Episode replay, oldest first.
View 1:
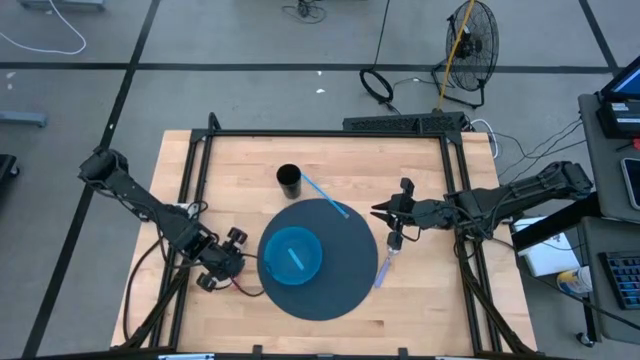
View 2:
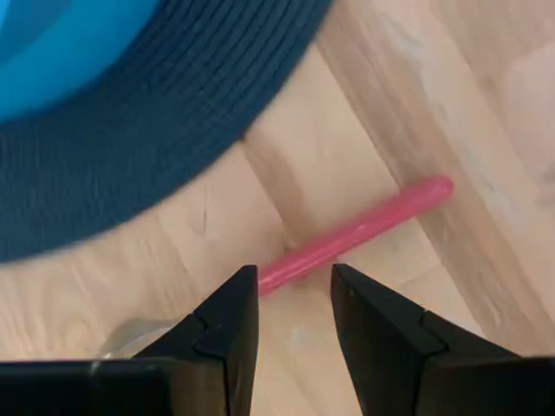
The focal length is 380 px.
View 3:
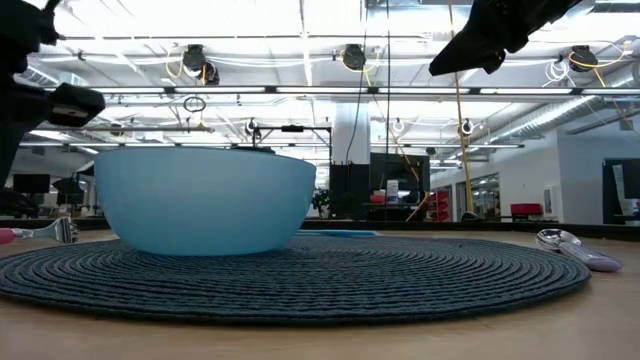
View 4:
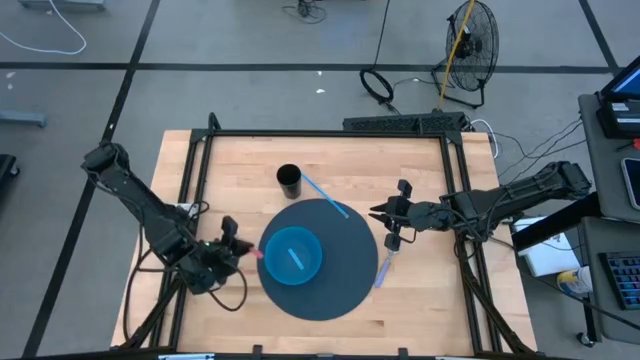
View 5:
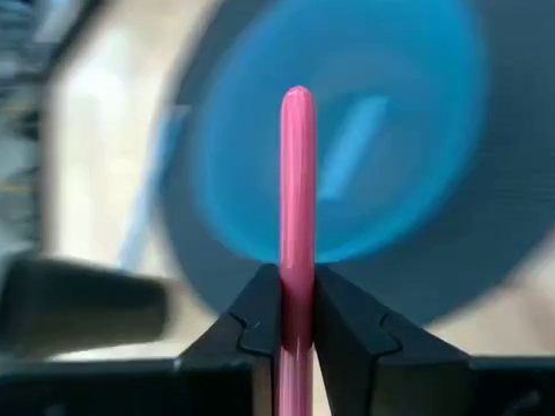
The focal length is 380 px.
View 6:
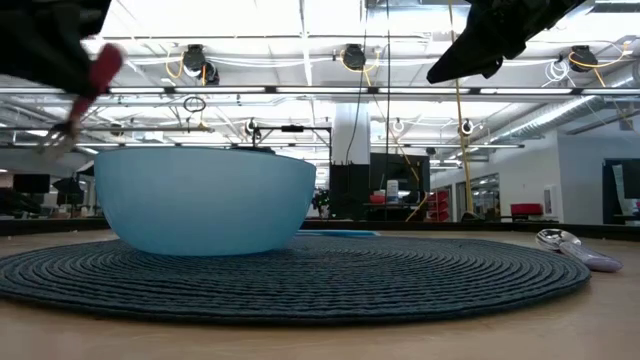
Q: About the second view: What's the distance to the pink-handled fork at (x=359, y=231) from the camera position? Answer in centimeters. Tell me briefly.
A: Depth: 14.5 centimeters.
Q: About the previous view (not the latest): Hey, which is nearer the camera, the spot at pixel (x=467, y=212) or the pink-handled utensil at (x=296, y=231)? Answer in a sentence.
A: The pink-handled utensil at (x=296, y=231) is nearer the lens.
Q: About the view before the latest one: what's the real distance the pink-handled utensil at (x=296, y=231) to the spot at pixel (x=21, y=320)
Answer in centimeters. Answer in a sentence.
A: That's roughly 22.7 centimeters.
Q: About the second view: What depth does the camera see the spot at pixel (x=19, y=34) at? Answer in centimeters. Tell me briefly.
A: Close to 14.7 centimeters.
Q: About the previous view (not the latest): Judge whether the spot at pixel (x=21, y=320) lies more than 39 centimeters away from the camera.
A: No.
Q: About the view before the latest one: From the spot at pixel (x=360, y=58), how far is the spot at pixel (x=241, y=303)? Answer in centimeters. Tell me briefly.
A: roughly 22.4 centimeters
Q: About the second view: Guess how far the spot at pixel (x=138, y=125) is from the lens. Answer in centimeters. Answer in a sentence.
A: The depth is 14.7 centimeters.
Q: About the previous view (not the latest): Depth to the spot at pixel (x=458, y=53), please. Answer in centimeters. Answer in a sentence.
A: I'd estimate 17.1 centimeters.
